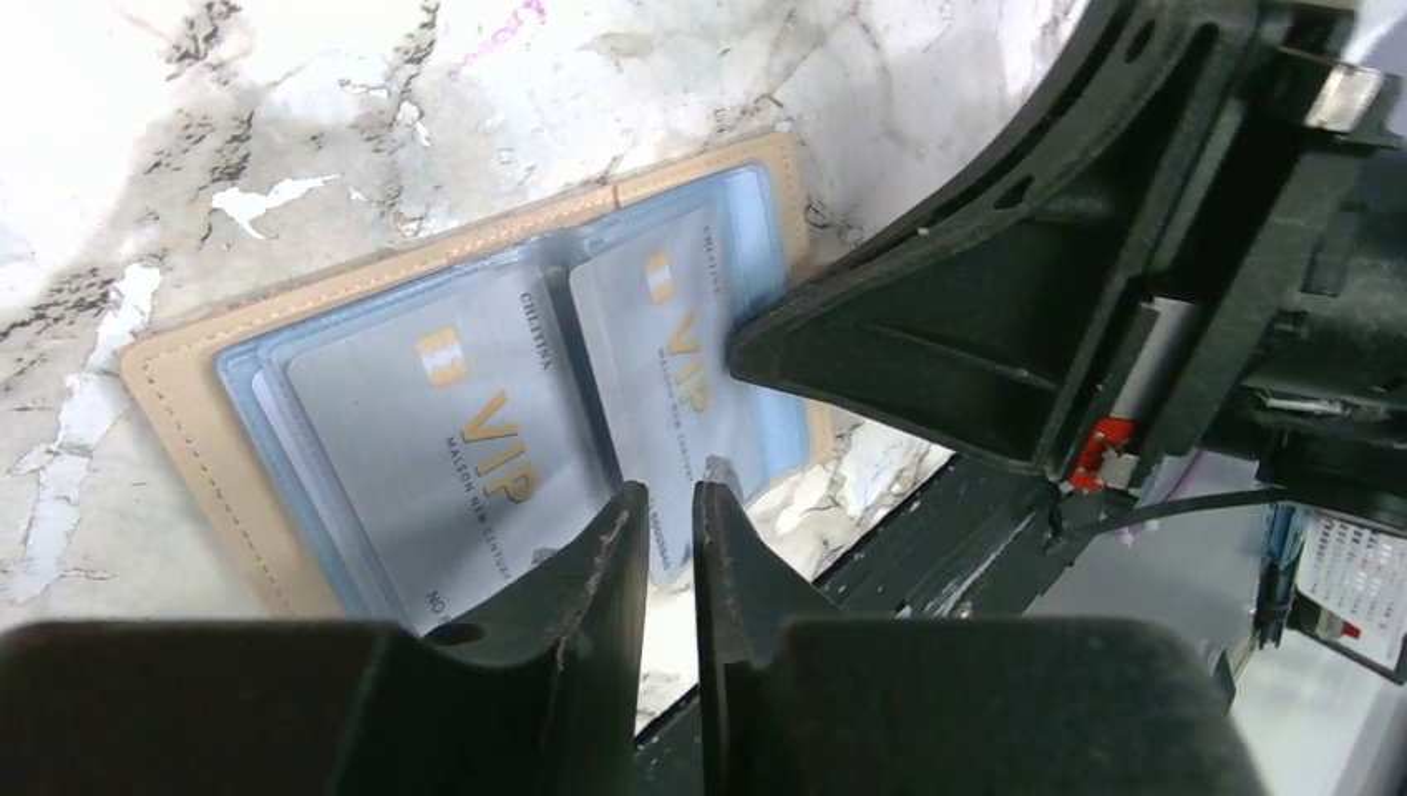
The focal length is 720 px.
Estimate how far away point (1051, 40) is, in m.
0.274
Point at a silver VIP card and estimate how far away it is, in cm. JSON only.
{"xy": [437, 397], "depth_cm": 15.5}
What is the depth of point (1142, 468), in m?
0.157
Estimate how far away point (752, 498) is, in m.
0.224
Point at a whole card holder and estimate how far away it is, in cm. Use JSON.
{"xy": [173, 377], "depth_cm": 12.4}
